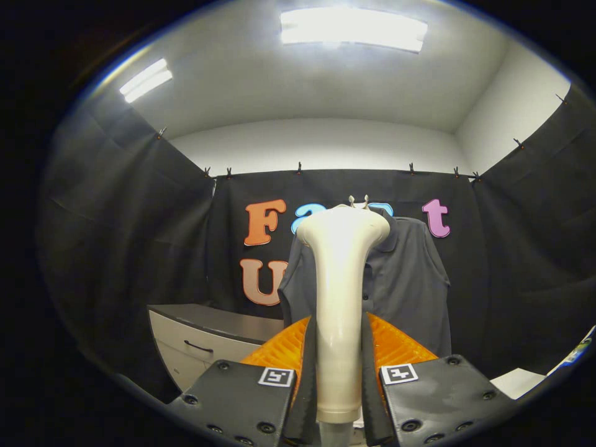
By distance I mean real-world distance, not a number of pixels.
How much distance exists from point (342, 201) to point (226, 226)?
0.826 meters

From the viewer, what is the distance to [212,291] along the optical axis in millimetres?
1234

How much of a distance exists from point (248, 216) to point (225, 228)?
0.203 m

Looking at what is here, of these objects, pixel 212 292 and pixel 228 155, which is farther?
pixel 228 155

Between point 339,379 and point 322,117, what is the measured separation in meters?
3.096

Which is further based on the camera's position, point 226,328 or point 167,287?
point 167,287

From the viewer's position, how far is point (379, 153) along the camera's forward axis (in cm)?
214.9

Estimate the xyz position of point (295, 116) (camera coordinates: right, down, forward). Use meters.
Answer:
(-0.120, -1.783, 2.589)

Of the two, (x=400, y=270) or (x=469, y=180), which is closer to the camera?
(x=400, y=270)

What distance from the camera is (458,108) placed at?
1.619 m

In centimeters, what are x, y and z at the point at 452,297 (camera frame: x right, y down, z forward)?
(86.6, 49.1, 84.5)

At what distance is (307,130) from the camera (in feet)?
8.146

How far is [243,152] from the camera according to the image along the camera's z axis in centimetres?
246.2

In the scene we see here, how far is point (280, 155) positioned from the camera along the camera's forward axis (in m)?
2.330

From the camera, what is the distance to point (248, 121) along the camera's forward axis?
275.1cm

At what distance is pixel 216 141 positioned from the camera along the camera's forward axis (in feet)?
8.818

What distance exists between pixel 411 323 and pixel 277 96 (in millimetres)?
2981

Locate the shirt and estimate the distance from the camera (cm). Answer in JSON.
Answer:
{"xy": [410, 279], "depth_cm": 45.1}
